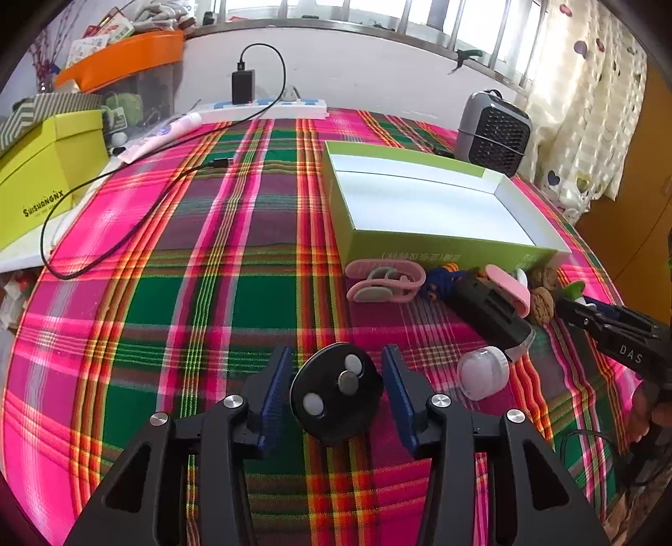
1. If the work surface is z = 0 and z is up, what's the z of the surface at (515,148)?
2.8 inches
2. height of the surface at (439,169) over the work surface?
0.8 inches
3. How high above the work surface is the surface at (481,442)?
2.1 inches
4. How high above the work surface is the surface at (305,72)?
2.9 inches
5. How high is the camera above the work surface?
4.9 inches
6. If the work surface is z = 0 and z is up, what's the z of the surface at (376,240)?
1.3 inches
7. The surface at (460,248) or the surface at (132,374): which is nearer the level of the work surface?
the surface at (132,374)
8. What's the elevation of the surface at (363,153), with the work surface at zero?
0.9 inches
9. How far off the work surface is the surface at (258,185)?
0.0 inches
